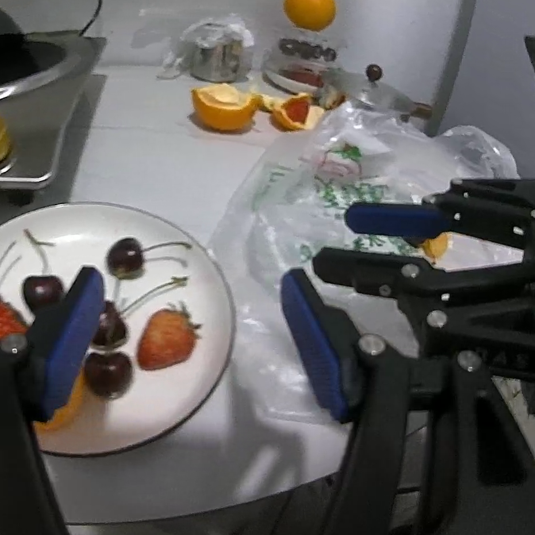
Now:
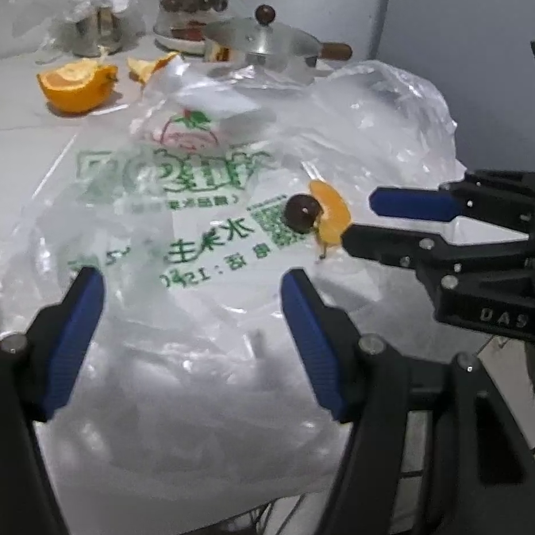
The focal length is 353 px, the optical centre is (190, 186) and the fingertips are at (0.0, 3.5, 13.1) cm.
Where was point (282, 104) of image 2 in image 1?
[405, 150]
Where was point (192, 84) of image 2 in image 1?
[355, 125]
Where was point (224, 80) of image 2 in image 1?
[375, 125]
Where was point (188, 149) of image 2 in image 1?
[335, 175]
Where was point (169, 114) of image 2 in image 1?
[334, 145]
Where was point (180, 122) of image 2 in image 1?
[338, 153]
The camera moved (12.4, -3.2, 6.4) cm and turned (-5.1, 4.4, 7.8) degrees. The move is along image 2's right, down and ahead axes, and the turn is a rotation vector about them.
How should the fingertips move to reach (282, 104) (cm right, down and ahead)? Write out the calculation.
Match in image 1: (405, 150)
Lens distortion: too large to triangulate
Depth by eye: about 27.7 cm
Right of the camera: about 7.6 cm
Down from the camera: about -6.7 cm
Offset = (right, down, depth) - fingertips = (7.6, -6.7, 27.7) - (0.0, 3.5, 13.1) = (7.6, -10.2, 14.6) cm
Between the fingers? no
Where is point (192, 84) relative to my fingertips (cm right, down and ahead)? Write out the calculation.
Match in image 1: (355, 125)
Lens distortion: too large to triangulate
Depth by eye: about 26.0 cm
Right of the camera: about 0.2 cm
Down from the camera: about -7.8 cm
Offset = (right, down, depth) - fingertips = (0.2, -7.8, 26.0) - (0.0, 3.5, 13.1) = (0.2, -11.3, 12.9) cm
Between the fingers? no
